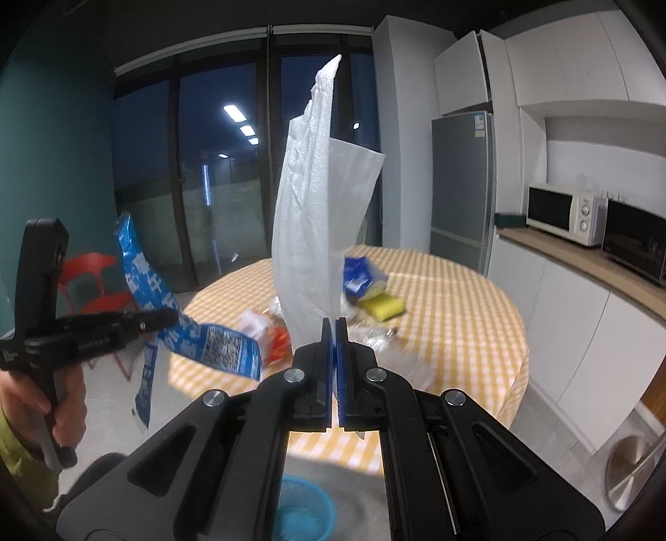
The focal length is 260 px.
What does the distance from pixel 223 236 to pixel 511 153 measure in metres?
2.30

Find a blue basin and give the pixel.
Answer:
(304, 512)

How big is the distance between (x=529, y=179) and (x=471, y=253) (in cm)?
61.1

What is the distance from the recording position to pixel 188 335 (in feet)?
0.77

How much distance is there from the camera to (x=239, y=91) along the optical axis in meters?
1.73

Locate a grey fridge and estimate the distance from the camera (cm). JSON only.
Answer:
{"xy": [461, 187], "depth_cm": 131.2}

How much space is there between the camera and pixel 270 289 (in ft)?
2.00

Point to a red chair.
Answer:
(109, 302)

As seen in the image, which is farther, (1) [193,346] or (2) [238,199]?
(2) [238,199]

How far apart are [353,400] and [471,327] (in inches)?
16.67

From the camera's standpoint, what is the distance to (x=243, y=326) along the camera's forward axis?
33.9cm

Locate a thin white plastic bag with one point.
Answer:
[316,217]

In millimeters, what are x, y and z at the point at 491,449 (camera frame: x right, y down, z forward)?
(45, 52, 47)

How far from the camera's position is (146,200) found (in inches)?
74.52

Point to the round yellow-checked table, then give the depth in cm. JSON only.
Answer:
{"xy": [458, 312], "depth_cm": 45.9}

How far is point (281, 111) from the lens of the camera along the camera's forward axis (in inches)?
72.00

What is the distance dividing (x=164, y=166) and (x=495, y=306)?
2483 mm

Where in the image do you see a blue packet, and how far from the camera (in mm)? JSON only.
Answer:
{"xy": [358, 271], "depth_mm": 458}

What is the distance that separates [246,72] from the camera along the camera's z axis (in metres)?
1.68

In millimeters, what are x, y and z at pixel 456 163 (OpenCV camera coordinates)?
(744, -595, 1311)

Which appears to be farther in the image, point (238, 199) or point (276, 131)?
point (238, 199)

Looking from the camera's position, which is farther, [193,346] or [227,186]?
[227,186]

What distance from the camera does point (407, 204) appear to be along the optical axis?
1786 mm
